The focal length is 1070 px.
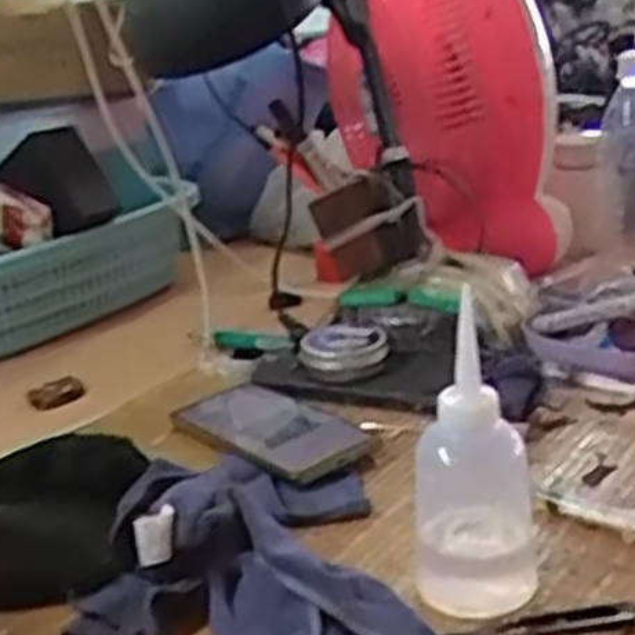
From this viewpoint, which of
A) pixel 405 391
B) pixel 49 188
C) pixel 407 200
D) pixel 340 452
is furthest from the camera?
pixel 49 188

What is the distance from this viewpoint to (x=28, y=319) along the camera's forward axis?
39.50 inches

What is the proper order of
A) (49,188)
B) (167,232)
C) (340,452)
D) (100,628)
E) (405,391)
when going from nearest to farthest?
(100,628) < (340,452) < (405,391) < (49,188) < (167,232)

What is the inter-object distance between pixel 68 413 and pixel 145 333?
0.177 metres

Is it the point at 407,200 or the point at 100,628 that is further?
the point at 407,200

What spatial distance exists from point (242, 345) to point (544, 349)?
264mm

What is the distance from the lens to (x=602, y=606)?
549mm

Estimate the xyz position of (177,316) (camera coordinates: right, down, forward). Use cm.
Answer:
(-14.0, -0.1, 106.3)

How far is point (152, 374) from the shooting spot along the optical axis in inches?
36.08

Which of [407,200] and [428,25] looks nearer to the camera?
[407,200]

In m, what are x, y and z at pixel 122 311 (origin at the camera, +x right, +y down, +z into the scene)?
(-0.199, -0.006, 1.084)

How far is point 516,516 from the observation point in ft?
1.805

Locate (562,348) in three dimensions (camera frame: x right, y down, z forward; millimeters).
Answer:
(193, 25, 848)

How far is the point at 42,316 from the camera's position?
1.014 metres

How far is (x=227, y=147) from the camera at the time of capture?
4.293 feet

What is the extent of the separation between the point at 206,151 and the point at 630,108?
1.754ft

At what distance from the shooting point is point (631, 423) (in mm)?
758

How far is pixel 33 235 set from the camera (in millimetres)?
972

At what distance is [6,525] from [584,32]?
179.0 cm

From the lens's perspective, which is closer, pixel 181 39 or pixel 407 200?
pixel 181 39

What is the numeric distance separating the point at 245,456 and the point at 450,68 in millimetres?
503

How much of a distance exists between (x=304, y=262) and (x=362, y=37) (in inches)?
14.23

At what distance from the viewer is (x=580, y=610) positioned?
54.5 cm
